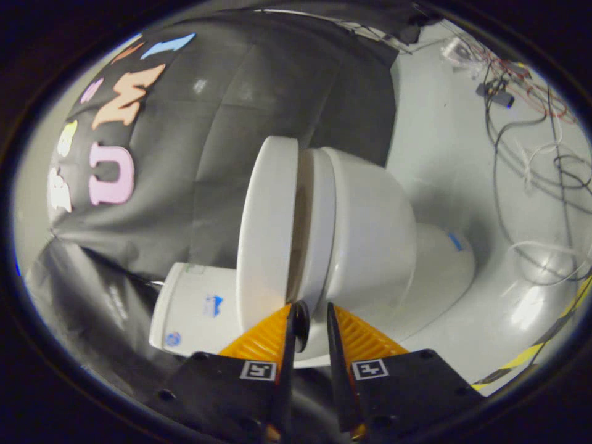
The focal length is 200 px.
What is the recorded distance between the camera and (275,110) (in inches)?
23.09

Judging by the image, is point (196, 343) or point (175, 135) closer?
point (196, 343)

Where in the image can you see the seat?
(317, 216)

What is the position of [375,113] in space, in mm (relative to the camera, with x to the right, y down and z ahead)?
(289, -480, 623)

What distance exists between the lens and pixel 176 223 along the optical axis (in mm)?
705

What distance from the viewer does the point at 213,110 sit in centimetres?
55.9

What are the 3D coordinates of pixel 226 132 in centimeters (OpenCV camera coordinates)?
(-24.2, -34.9, 59.8)

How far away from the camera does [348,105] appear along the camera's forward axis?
60.0 cm

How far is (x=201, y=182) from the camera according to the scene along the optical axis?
65.7cm

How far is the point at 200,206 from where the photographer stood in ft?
2.268

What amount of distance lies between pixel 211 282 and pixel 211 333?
17.9 cm

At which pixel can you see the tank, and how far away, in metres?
(193, 308), 0.423 metres

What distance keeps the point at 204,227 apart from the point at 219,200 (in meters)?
0.141

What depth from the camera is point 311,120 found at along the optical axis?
0.613m

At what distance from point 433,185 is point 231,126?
2.177ft

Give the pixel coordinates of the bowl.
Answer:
(375,234)

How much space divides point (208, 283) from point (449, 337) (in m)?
0.621

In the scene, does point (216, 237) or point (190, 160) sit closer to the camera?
point (190, 160)
